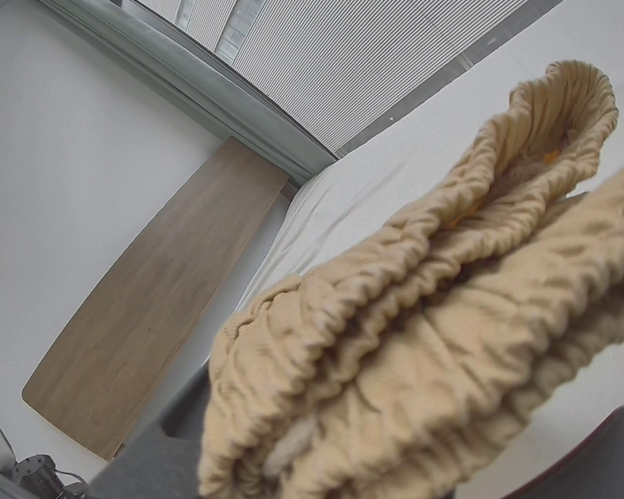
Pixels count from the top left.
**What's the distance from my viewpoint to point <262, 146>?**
119.4 centimetres

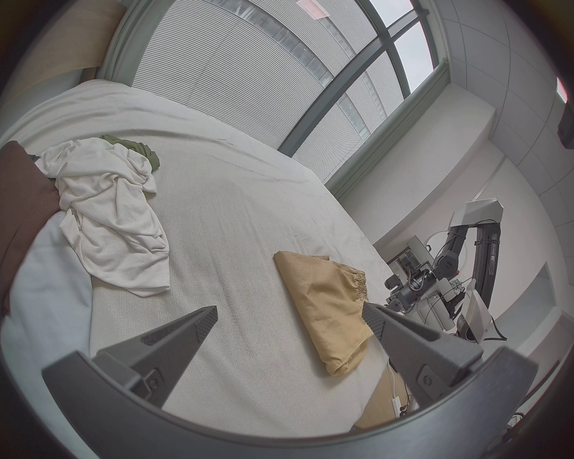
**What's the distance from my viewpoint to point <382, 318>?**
6.3 centimetres

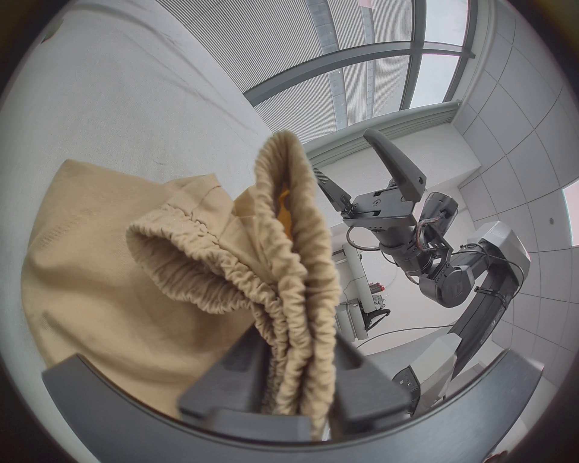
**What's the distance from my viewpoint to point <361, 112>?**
128.3 centimetres

